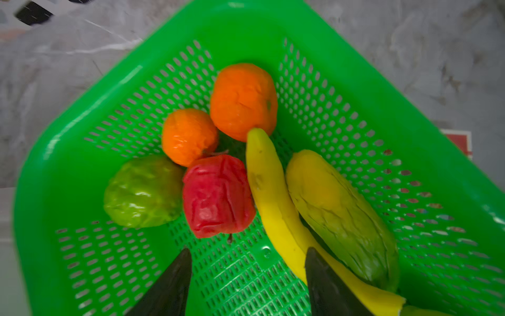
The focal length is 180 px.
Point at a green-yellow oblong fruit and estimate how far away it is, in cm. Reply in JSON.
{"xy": [341, 216], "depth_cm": 13.7}
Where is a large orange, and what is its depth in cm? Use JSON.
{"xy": [244, 95], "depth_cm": 14.2}
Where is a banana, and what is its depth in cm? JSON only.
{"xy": [292, 238], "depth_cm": 14.9}
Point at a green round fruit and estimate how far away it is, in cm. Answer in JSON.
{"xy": [142, 198], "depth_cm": 15.1}
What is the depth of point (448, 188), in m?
0.10
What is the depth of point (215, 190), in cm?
13.5
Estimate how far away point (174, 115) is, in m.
0.17
